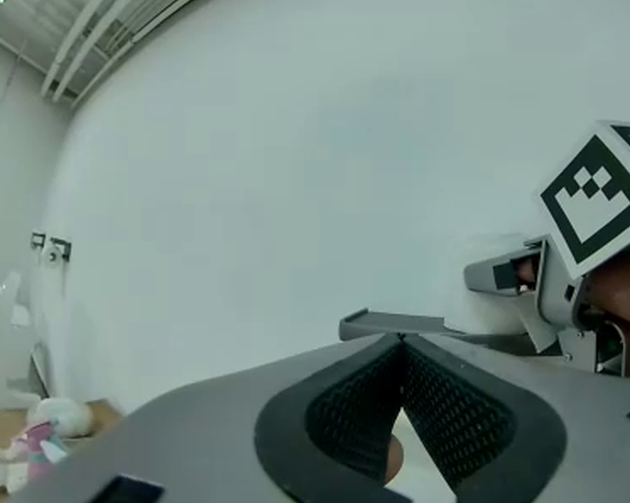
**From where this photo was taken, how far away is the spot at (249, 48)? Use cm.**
about 70.6cm

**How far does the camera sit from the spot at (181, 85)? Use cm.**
about 89.0cm

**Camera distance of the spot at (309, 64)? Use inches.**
about 21.2in

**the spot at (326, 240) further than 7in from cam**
yep

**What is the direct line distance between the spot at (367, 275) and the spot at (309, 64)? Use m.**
about 0.524m

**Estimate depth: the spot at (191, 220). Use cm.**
about 64.1cm

